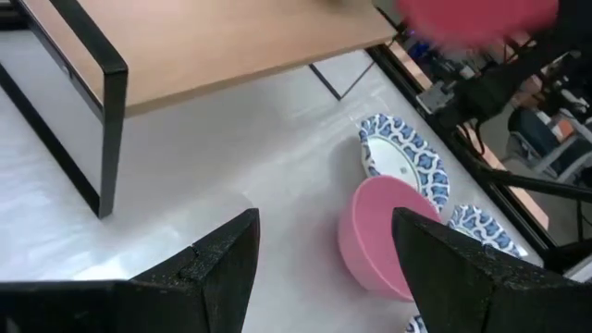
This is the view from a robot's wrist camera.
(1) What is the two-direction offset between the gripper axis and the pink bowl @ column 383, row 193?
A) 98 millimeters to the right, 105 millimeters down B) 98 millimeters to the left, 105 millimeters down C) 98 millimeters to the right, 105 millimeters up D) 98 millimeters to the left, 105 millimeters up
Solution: A) 98 millimeters to the right, 105 millimeters down
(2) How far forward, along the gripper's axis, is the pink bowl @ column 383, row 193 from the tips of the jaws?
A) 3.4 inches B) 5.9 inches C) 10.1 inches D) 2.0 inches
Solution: C) 10.1 inches
